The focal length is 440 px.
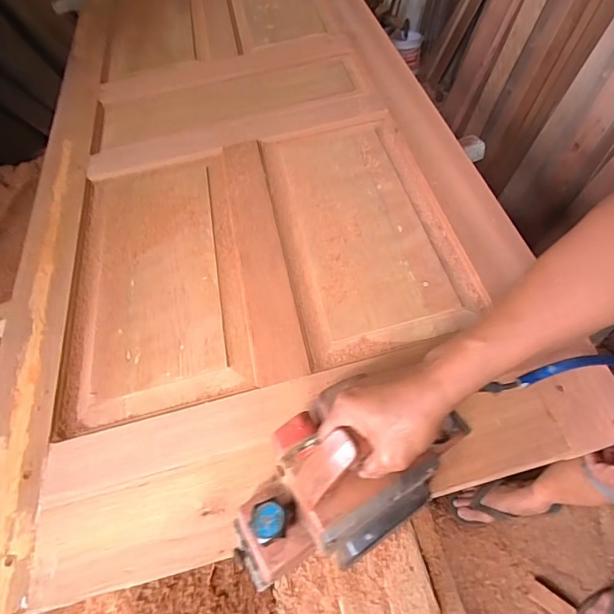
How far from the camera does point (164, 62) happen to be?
1.138 meters

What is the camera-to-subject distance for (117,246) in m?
0.801

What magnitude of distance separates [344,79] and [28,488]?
38.08 inches

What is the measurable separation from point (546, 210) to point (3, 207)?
1.521 meters

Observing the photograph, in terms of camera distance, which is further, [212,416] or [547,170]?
[547,170]

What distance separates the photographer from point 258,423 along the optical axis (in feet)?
1.948

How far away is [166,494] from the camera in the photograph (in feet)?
1.849

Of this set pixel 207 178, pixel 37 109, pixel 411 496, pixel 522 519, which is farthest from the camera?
pixel 37 109

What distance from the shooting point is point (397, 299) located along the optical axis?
0.663 m

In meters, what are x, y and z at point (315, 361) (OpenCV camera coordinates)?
(0.014, 0.073, 0.628)

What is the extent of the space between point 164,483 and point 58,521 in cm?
12.7

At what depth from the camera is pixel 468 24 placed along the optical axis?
86.03 inches

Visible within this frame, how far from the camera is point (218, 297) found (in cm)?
71.0

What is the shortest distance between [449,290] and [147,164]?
66.0cm

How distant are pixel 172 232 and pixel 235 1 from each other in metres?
0.896

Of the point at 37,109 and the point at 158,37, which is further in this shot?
the point at 37,109

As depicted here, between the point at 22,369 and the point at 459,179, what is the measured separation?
747 millimetres

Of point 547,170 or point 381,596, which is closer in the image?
point 381,596

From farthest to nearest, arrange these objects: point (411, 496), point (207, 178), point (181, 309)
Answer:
point (207, 178), point (181, 309), point (411, 496)

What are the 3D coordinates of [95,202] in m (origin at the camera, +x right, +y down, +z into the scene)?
(-0.406, -0.205, 0.880)

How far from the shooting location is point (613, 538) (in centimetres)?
106.7

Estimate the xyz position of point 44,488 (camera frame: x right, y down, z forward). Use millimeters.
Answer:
(-320, 220, 591)

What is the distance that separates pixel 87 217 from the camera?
85.3 centimetres
